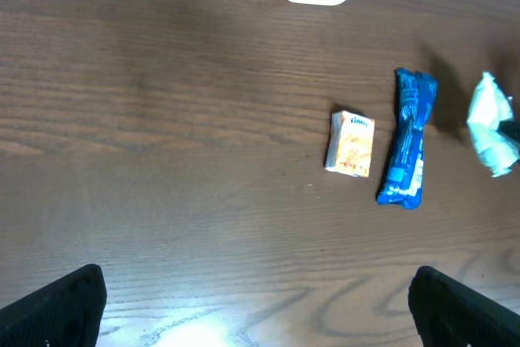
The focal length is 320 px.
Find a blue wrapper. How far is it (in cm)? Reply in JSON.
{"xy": [401, 193], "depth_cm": 42.8}
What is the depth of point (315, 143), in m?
0.41
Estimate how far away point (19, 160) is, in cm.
30.9
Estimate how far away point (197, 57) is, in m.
0.37
